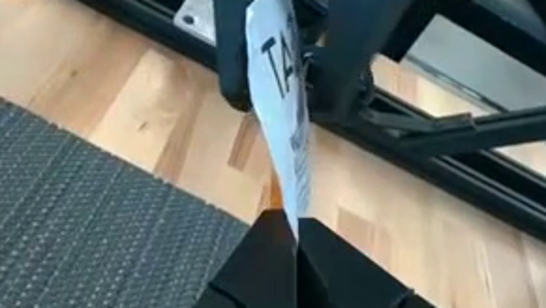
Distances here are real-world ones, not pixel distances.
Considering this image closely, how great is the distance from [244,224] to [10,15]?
219 mm

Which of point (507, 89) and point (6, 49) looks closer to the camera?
point (6, 49)

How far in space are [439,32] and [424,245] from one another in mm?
462

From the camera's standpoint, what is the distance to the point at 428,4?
80.0 cm

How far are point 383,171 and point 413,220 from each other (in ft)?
0.161

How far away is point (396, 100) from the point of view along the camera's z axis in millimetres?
553

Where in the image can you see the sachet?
[288, 192]

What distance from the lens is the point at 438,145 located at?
1.629 ft

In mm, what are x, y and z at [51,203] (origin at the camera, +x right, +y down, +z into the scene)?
(-120, 27, 323)

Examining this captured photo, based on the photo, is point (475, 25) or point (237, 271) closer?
point (237, 271)

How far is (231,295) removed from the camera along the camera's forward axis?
0.074 m

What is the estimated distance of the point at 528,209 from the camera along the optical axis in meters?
0.531

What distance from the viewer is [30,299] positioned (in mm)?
281

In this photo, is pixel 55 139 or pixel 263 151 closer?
pixel 55 139

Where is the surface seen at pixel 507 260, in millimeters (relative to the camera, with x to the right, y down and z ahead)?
(186, 84, 495)

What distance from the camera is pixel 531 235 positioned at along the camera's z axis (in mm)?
538

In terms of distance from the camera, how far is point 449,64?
2.813 feet
